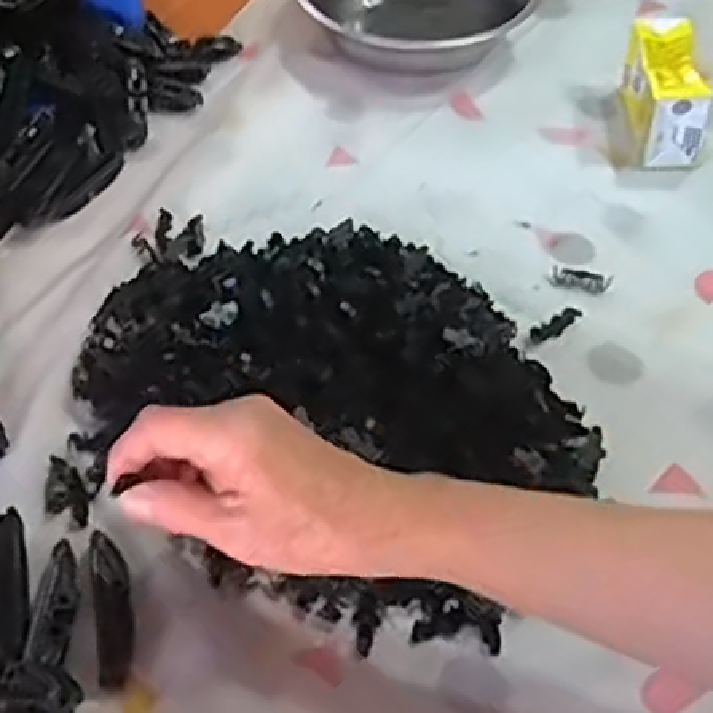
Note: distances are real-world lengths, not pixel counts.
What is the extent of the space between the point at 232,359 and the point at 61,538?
0.14 metres

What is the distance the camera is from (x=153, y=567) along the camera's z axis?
19.80 inches

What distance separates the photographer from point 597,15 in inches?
34.55

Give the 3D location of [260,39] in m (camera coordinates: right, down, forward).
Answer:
(-0.085, -0.281, 0.816)

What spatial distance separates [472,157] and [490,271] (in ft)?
0.41

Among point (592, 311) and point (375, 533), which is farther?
point (592, 311)

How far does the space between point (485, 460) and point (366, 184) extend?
25.2 cm

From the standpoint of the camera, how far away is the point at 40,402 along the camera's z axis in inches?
22.35

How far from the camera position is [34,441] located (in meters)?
0.55

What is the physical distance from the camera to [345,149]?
28.89 inches

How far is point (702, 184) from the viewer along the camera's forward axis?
70.4 centimetres

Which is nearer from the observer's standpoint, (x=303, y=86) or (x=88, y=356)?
(x=88, y=356)

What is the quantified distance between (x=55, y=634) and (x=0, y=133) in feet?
1.24

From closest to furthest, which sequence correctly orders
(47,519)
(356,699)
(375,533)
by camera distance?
(375,533) < (356,699) < (47,519)

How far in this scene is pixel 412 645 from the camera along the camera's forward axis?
496 millimetres

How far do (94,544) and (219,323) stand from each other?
0.15 m

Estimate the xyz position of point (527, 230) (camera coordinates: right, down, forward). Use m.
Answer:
(0.117, -0.091, 0.690)

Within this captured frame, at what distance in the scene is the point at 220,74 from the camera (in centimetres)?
78.6

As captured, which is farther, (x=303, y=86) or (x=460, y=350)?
(x=303, y=86)

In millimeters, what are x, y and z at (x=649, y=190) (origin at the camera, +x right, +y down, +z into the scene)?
(206, -122, 711)

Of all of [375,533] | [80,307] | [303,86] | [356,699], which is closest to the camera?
[375,533]

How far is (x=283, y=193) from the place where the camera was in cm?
70.1

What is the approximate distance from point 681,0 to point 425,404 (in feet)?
1.72
